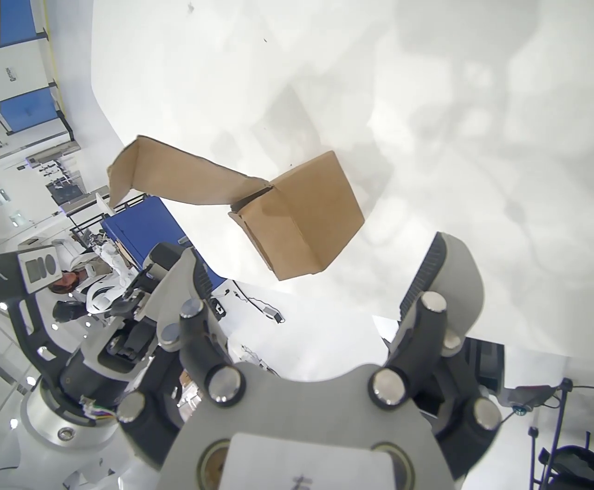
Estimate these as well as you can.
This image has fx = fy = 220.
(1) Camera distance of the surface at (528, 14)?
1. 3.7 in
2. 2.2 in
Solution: 1
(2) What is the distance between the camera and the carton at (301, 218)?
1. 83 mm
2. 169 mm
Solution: 2
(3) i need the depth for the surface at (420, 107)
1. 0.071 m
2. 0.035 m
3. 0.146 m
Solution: 3
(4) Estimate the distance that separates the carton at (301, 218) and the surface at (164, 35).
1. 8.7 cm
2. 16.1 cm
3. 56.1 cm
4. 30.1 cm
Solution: 4
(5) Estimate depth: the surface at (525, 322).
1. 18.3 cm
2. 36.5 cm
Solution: 1
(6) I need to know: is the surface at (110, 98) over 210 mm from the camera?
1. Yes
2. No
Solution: 1
